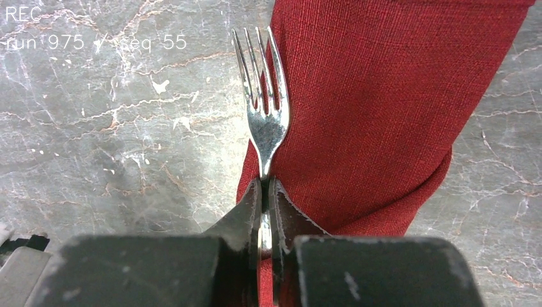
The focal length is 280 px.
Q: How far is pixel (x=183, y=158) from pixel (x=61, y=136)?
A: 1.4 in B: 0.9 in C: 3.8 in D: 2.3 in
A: C
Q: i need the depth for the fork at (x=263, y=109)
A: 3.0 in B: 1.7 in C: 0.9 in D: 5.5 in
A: D
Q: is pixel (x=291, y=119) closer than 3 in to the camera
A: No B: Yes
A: A
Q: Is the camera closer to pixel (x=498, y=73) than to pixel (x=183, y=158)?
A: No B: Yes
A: B
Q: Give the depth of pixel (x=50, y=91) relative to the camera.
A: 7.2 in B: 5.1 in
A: A
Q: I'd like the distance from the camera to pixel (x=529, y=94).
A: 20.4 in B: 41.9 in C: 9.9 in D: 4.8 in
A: D
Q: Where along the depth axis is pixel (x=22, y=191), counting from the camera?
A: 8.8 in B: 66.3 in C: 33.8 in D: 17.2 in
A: A
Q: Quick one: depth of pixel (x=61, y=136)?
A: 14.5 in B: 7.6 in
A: B
